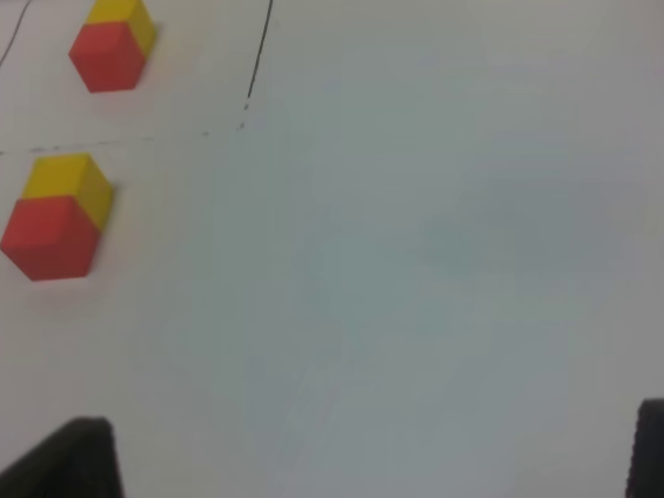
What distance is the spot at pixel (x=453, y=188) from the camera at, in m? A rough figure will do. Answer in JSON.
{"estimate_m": 0.48}
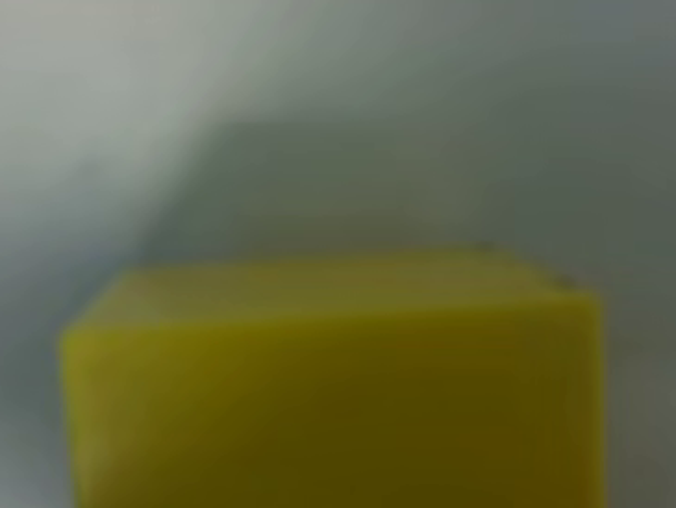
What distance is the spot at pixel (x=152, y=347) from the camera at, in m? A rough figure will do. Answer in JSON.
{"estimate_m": 0.09}
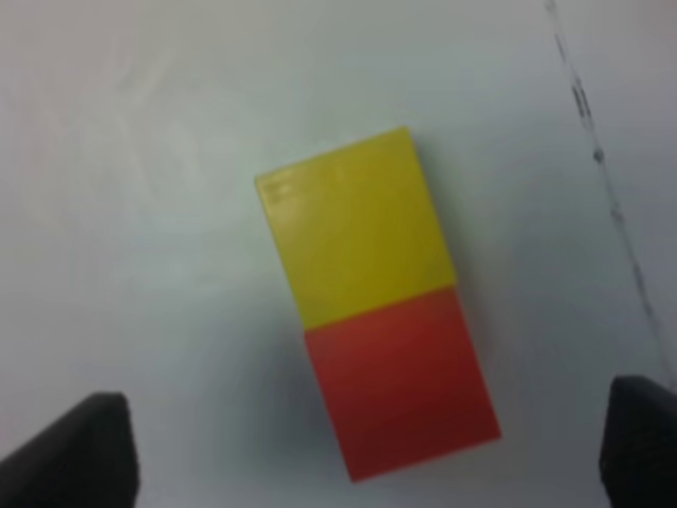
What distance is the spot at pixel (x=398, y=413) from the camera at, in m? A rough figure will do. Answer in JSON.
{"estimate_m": 0.16}
